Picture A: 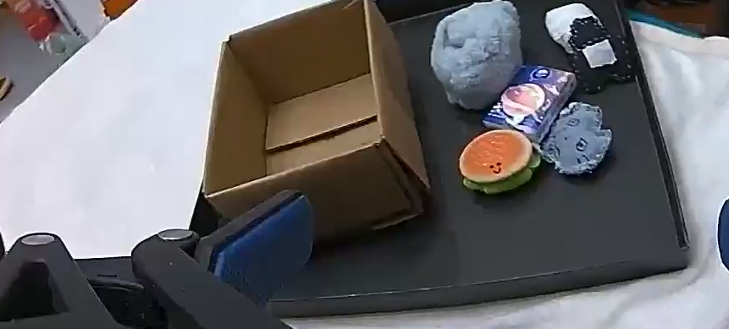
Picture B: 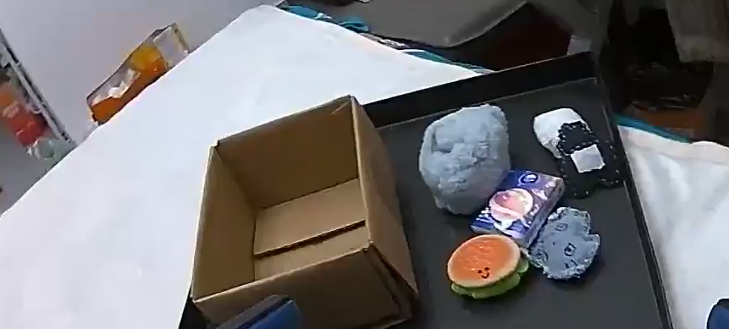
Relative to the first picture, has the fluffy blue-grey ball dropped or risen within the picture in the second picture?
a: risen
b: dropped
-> b
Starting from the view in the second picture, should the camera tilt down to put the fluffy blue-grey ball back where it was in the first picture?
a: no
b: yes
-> b
